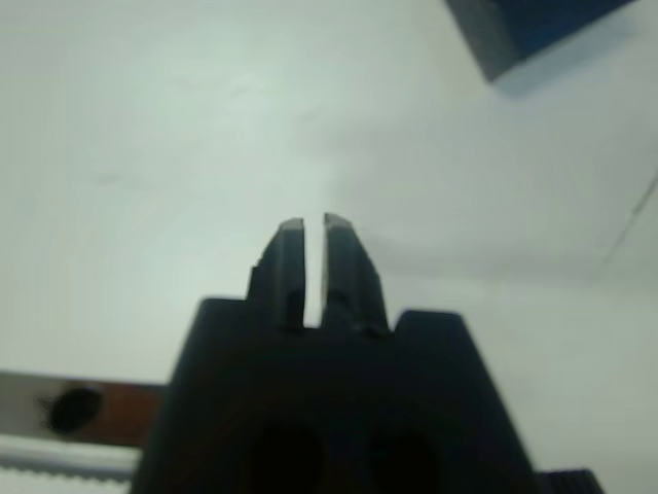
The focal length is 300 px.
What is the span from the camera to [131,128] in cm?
14.3

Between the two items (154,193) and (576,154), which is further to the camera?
(154,193)

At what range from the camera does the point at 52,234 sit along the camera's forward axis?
6.50 inches

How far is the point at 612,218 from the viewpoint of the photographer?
12.1 centimetres

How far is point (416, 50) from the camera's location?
11.9 centimetres

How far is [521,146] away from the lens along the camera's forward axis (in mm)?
121

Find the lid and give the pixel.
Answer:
[536, 26]

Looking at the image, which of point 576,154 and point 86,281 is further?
point 86,281

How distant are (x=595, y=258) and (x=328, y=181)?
117mm

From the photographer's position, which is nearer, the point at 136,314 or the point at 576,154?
the point at 576,154

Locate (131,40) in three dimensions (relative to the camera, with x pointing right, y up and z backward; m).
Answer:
(-0.080, 0.093, -0.134)

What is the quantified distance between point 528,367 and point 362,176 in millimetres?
116

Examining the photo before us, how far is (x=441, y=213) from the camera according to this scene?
0.130 m

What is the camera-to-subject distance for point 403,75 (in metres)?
0.122

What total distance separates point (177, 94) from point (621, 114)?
183mm

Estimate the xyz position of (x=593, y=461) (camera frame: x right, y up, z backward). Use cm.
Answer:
(13.9, -10.5, -14.2)

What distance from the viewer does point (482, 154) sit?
0.405ft

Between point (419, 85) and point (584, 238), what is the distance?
0.093m
